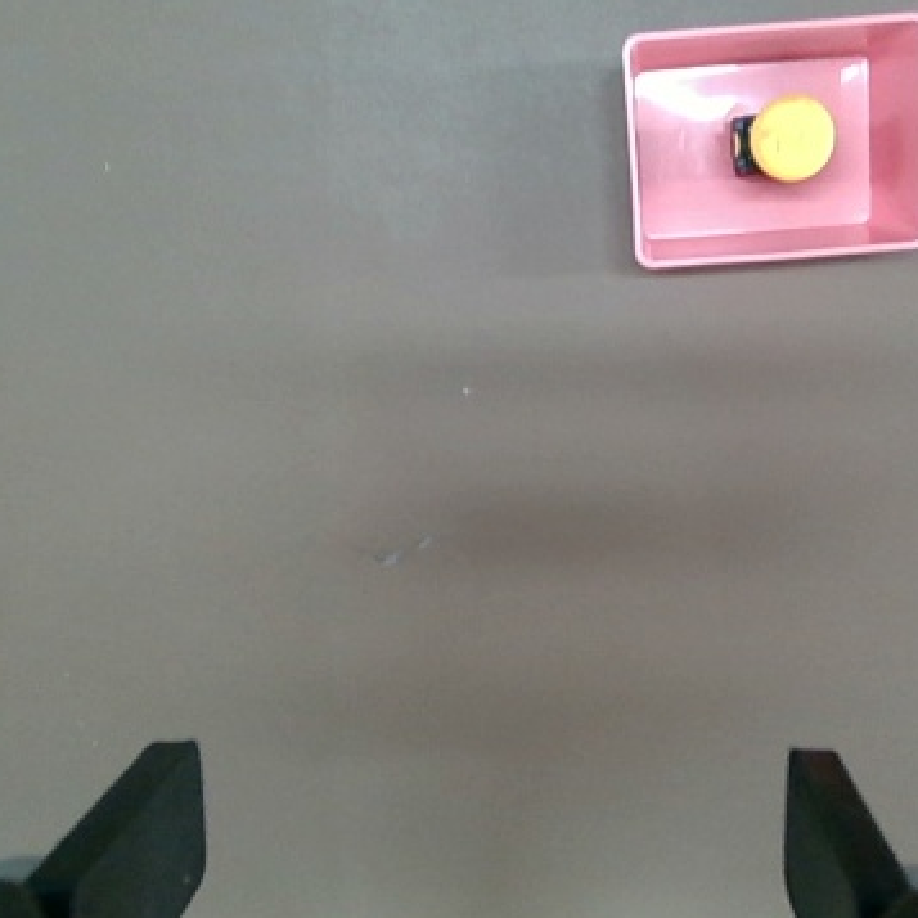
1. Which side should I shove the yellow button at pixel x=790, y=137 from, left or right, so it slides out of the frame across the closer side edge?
Left
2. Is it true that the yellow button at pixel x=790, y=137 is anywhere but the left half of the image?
Yes
